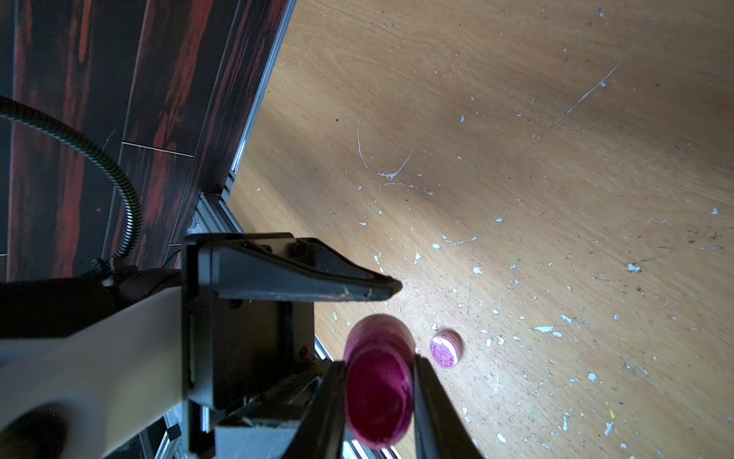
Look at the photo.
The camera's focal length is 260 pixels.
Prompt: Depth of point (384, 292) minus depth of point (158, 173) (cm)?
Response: -41.8

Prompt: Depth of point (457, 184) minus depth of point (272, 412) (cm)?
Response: 16.7

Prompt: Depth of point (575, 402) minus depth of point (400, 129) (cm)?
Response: -9.2

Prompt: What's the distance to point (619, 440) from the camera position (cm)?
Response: 20.4

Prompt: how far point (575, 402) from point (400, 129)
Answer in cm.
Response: 30.1

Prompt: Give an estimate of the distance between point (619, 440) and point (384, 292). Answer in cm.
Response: 25.1

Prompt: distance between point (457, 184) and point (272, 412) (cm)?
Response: 24.2

